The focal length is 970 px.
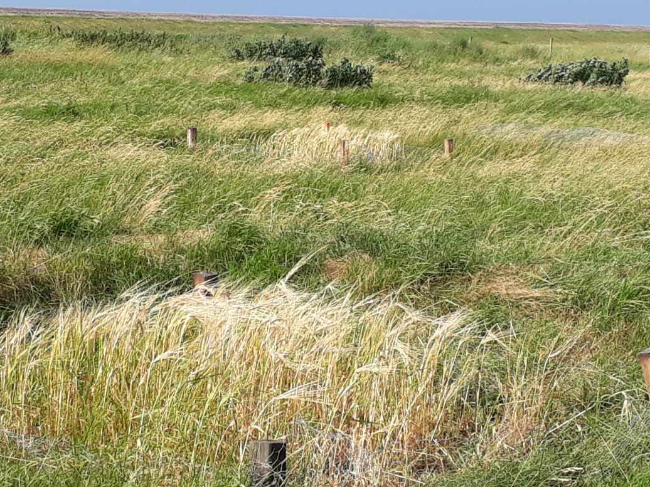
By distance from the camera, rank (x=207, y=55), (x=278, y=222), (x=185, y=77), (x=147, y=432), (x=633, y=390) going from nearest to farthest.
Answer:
(x=147, y=432), (x=633, y=390), (x=278, y=222), (x=185, y=77), (x=207, y=55)

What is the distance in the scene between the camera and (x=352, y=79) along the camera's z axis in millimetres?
21268

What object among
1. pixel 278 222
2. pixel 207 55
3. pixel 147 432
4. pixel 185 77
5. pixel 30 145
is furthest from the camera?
pixel 207 55

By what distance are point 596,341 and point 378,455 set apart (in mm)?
2081

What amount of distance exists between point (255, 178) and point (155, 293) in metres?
3.45

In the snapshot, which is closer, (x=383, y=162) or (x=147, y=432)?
(x=147, y=432)

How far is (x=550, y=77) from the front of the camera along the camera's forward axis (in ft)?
80.1

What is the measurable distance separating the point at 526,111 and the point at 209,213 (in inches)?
405

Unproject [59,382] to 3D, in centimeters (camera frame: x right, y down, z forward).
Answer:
(-129, 67, 470)

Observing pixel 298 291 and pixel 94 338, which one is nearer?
pixel 94 338

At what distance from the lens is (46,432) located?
4.58 meters

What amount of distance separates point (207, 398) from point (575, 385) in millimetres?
1929

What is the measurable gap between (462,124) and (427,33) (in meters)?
40.1

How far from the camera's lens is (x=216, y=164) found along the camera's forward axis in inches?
414

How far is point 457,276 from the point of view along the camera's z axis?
6989mm

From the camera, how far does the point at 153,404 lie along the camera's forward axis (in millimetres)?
4477

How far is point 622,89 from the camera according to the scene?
23.5 meters

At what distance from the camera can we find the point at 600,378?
5031mm

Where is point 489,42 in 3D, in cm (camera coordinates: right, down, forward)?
(798, -980, 4714)

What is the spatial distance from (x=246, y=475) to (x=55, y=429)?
136 centimetres

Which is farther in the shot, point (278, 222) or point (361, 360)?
point (278, 222)

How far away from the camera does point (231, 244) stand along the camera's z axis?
298 inches

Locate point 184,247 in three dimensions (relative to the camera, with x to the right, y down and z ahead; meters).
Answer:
(-1.09, 0.03, 7.52)
